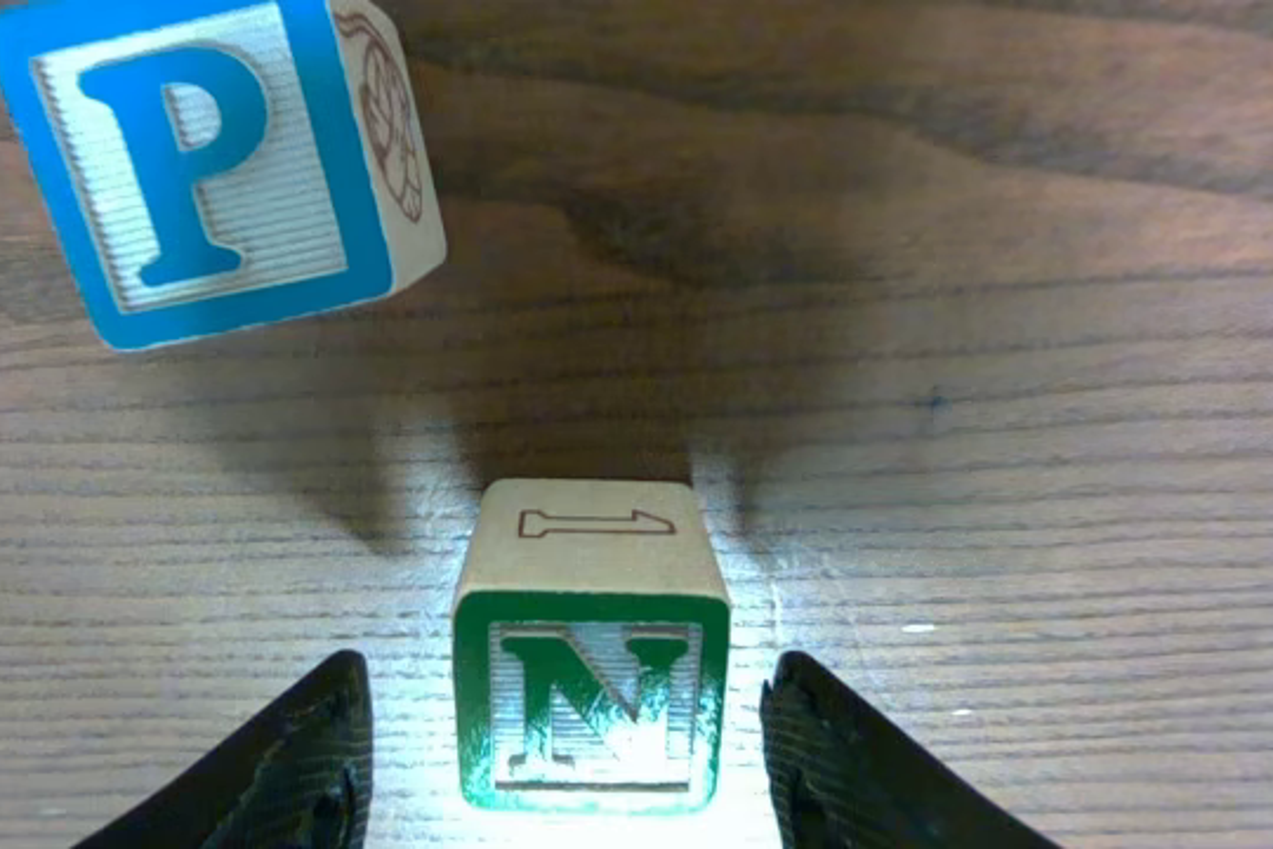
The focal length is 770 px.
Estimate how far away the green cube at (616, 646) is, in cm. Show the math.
Real size ≈ 2.9 cm
Edge pixels: (455, 643), (726, 649)
Size in pixels = √((726 − 455)² + (649 − 643)²) = 271 px
Distance = focal length × real size ÷ size in pixels = 770 × 2.9 ÷ 271 = 8.2 cm
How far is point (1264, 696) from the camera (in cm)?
11.8
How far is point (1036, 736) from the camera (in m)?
0.121
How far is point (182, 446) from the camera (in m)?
0.107
